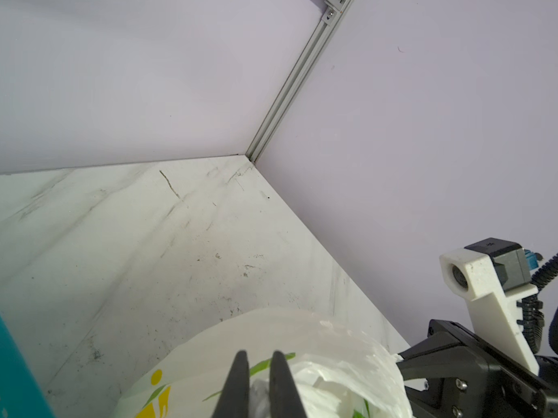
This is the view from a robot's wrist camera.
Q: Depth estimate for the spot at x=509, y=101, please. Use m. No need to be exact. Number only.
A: 0.50
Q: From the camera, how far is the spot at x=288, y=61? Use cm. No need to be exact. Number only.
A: 63
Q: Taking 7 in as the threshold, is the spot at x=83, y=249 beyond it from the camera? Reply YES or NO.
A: YES.
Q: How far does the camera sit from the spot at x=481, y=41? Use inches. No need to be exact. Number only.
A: 20
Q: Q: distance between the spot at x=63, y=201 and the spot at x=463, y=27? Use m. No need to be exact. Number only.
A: 0.70
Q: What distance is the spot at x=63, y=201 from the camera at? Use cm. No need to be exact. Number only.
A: 36
